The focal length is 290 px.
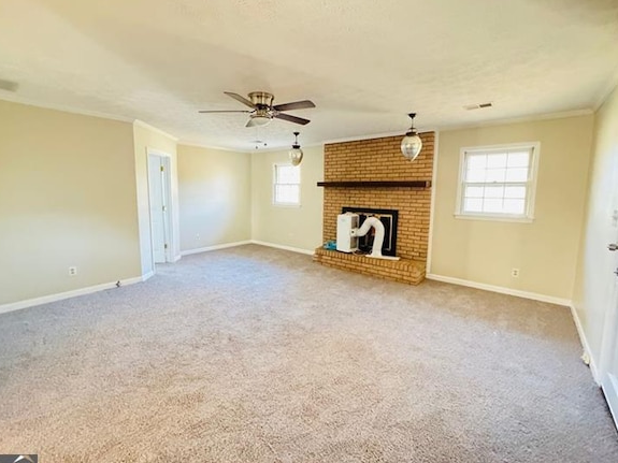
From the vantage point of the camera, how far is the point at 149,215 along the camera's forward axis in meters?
4.84

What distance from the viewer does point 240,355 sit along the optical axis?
2.59 meters

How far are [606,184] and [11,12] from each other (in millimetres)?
4509

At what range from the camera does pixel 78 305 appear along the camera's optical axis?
11.6 feet

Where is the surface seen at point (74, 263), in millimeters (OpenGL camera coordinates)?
(-3062, -415, -3806)

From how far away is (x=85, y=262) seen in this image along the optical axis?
3.90m

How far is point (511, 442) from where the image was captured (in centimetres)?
175

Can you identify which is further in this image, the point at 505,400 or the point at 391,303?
the point at 391,303

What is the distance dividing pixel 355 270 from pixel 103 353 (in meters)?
3.77

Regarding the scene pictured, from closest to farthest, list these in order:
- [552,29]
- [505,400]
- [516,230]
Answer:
1. [552,29]
2. [505,400]
3. [516,230]

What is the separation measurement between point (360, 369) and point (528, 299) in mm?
2995

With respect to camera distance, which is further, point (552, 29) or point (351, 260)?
point (351, 260)

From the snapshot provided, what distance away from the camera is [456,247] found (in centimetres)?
463

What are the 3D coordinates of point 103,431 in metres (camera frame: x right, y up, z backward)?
(-1.22, -1.18, -1.76)

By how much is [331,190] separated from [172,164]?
3.14 m

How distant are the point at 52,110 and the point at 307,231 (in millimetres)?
4659

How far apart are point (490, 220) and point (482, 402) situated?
2951 mm

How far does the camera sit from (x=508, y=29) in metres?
1.72

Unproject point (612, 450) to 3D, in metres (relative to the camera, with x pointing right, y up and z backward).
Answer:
(1.69, -1.22, -1.71)

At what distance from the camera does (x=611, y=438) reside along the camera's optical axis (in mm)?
1789

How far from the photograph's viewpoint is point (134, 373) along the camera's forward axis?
2.31 metres

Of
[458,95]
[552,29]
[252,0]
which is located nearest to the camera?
[252,0]

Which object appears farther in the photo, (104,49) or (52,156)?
(52,156)
